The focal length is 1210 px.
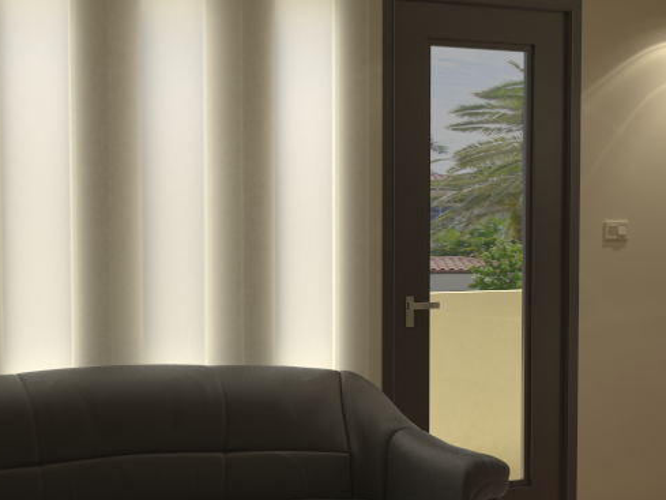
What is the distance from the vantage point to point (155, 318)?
4.62 m

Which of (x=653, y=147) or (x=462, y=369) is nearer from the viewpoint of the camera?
(x=462, y=369)

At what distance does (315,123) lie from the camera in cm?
493

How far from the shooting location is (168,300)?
15.2 feet

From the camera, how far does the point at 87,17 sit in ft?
14.8

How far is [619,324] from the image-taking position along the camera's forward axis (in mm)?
5651

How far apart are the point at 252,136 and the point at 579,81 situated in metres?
1.62

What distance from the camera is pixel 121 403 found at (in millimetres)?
4151

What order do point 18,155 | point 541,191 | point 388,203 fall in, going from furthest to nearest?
point 541,191, point 388,203, point 18,155

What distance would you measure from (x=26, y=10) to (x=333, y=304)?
1.67 meters

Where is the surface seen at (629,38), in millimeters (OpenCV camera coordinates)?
(1331, -948, 5667)

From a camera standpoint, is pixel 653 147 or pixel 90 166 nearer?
pixel 90 166

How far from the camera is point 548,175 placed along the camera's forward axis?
5499 mm

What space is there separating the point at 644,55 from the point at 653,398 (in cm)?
158

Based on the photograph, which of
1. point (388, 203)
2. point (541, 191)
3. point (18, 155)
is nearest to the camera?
point (18, 155)

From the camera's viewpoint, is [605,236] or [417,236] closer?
[417,236]

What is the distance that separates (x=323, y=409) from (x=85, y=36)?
166 centimetres

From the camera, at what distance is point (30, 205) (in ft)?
14.4

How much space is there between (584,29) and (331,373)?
6.64ft

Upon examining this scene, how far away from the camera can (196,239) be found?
4700mm

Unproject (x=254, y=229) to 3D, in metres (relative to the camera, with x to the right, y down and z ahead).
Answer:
(-0.32, -0.08, 4.81)

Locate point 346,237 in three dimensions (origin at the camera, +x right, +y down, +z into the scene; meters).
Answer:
(0.05, -0.05, 5.00)

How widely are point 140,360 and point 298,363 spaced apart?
67 cm
